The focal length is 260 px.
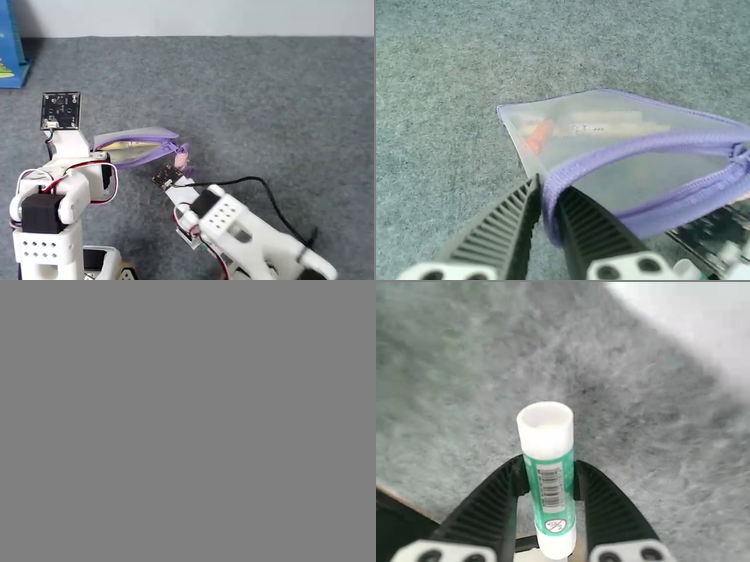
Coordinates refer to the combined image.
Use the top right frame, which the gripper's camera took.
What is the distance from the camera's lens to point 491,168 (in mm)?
288

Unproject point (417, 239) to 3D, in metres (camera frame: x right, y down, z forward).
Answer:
(-0.145, 0.100, 0.265)

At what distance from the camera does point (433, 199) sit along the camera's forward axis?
276 millimetres

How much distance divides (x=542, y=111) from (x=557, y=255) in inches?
6.07

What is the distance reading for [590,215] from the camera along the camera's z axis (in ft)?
0.33

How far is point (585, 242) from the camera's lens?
8.8 centimetres

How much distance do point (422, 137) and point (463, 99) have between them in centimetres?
6.1

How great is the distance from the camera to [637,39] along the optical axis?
34.4 centimetres

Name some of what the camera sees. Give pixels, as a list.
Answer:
- pouch (621, 151)

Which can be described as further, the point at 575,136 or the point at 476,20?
the point at 476,20

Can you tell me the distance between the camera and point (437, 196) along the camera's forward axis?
278 millimetres

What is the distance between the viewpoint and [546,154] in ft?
0.90

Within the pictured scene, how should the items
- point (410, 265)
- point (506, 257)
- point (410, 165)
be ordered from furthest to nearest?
point (410, 165), point (410, 265), point (506, 257)

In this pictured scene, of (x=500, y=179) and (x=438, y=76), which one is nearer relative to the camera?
(x=500, y=179)

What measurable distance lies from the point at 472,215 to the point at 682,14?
36.6 cm

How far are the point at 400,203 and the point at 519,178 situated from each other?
0.12 meters

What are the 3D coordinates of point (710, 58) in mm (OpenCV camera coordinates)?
(192, -104, 340)

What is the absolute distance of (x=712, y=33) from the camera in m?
0.35
